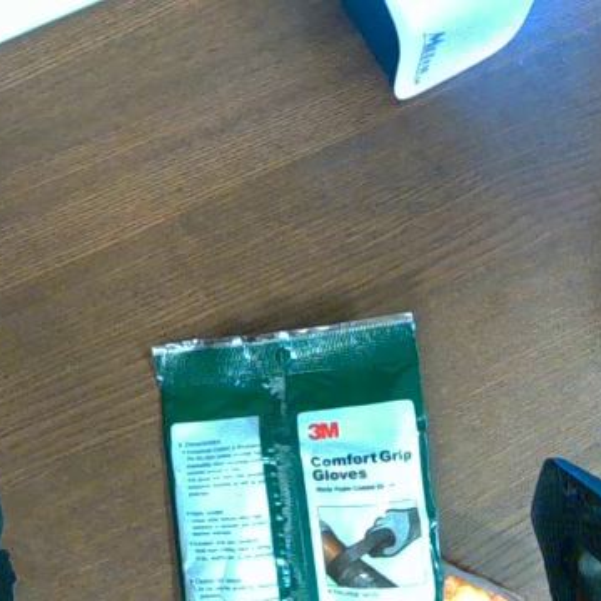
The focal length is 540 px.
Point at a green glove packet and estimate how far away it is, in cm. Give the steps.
Pixel: (294, 458)
Edges: (168, 488), (430, 456)
Size in the image = √((430 − 168)² + (488 − 456)²) = 264 px
Physical size ≈ 13.8 cm
Distance = focal length × physical size ÷ size in the image = 540 × 13.8 ÷ 264 = 28.2 cm
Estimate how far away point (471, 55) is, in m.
0.32
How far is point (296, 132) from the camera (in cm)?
32.9
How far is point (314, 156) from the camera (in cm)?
32.7
